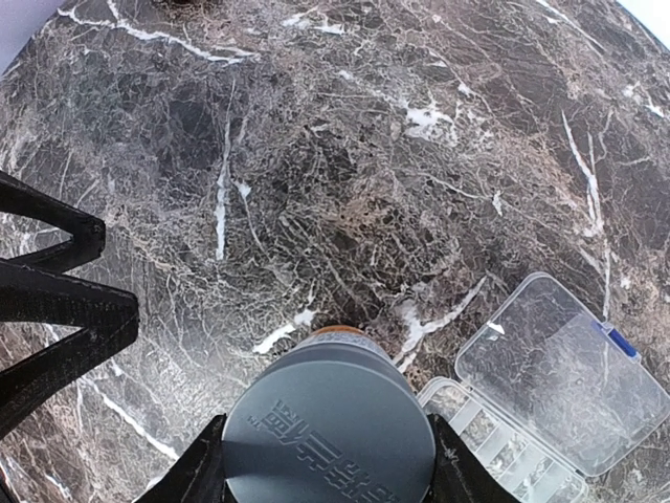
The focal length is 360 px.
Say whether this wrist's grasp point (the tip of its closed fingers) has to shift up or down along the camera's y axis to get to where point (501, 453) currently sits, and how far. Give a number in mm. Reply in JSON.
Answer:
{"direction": "down", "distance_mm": 60}

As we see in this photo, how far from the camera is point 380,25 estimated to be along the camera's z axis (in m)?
0.204

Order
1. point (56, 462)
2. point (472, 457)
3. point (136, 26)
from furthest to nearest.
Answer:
point (136, 26) → point (56, 462) → point (472, 457)

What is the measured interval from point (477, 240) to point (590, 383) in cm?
11.3

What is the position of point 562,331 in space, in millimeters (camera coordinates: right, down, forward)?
(133, 44, 168)

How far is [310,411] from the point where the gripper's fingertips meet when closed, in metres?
0.025

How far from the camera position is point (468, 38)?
19.6cm

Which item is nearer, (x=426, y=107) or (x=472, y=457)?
(x=472, y=457)

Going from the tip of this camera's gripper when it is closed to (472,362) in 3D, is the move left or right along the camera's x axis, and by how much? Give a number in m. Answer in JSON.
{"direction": "right", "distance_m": 0.077}

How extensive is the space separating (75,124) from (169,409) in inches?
8.78

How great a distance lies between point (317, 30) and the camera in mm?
208

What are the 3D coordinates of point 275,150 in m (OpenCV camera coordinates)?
(-0.028, -0.058, 0.199)

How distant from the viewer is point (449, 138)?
0.189 meters

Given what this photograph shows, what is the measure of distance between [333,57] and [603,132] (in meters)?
0.186

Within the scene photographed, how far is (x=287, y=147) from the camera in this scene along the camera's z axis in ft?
0.652

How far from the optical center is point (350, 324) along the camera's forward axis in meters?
0.182

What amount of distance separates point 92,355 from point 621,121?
1.022 ft

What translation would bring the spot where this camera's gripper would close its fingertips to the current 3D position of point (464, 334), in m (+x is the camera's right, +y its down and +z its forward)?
(0.072, -0.009, 0.081)

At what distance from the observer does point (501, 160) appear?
18.4 centimetres

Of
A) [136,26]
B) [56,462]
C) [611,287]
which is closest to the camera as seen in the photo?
[611,287]

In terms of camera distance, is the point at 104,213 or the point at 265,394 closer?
the point at 265,394

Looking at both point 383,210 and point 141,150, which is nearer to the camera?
point 383,210

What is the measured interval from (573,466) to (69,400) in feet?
1.098

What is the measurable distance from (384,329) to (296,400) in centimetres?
11.1

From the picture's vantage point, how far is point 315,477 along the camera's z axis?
0.237ft

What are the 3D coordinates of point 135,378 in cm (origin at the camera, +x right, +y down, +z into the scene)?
(-11.7, 7.8, 19.1)

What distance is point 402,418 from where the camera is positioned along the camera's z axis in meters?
0.073
